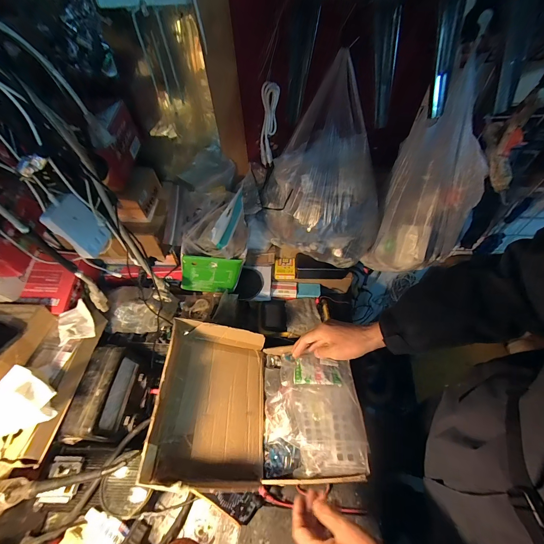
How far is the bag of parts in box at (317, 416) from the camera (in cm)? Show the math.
Opposite edges: (313, 356), (313, 478)
Real size ≈ 24.6 cm
Size in the image = 478 - 356 = 122 px
Focal length ≈ 270 px
Depth = focal length * real size / size in the image = 270 * 24.6 / 122 = 54.4 cm
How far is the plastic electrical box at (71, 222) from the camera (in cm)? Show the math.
Opposite edges: (51, 204), (105, 252)
Real size ≈ 9.7 cm
Size in the image = sqrt((105 - 51)^2 + (252 - 204)^2) = 72 px
Depth = focal length * real size / size in the image = 270 * 9.7 / 72 = 36.4 cm
